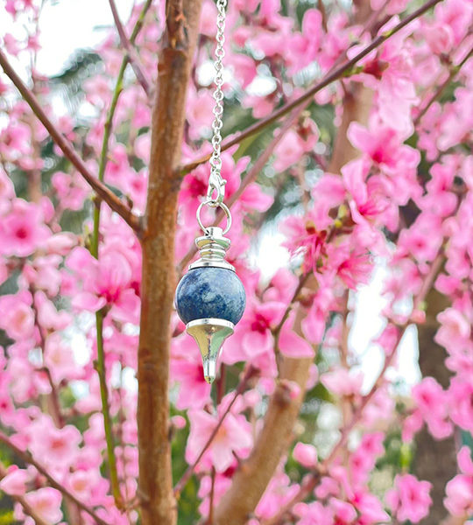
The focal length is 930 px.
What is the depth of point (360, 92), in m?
0.41
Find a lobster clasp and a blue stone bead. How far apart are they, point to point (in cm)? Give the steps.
Lobster clasp: pixel (215, 188), depth ≈ 28.3 cm
Blue stone bead: pixel (210, 295), depth ≈ 26.0 cm
Offset across the image ≈ 3.2 cm
Depth offset = 28.3 − 26.0 = 2.3 cm
Straight-line distance = √(offset across the image² + depth offset²) = √(3.2² + 2.3²) = 3.9 cm
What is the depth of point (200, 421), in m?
0.33
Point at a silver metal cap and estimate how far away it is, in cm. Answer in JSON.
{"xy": [209, 341], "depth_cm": 26.4}
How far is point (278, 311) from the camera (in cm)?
32.3
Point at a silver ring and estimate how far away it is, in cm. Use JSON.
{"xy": [215, 205], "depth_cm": 28.6}
